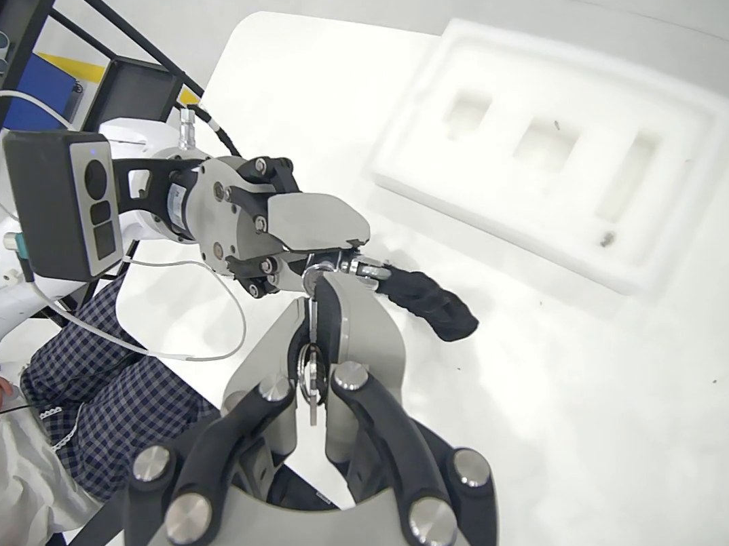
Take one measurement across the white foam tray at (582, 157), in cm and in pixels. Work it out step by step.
Actual span ≈ 21.4 cm
Edge pixels: (507, 240), (592, 51)
Span in the image = √((592 − 507)² + (240 − 51)²) = 207 px
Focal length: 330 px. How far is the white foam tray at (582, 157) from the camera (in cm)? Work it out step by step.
Distance = focal length × actual span / span in the image = 330 × 21.4 / 207 = 34.1 cm
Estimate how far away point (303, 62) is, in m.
0.483
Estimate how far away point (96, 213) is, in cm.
15.7
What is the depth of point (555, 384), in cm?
33.8
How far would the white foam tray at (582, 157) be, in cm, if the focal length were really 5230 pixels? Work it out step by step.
Distance = focal length × actual span / span in the image = 5230 × 21.4 / 207 = 540.7 cm
